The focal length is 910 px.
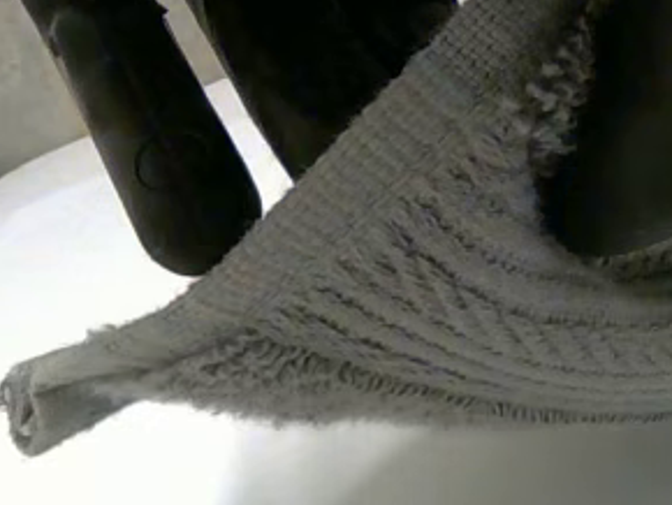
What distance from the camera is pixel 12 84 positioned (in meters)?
0.725

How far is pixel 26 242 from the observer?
21.27 inches

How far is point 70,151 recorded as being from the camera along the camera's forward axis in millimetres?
719

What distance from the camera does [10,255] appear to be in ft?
1.728

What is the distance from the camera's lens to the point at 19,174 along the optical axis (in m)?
0.720
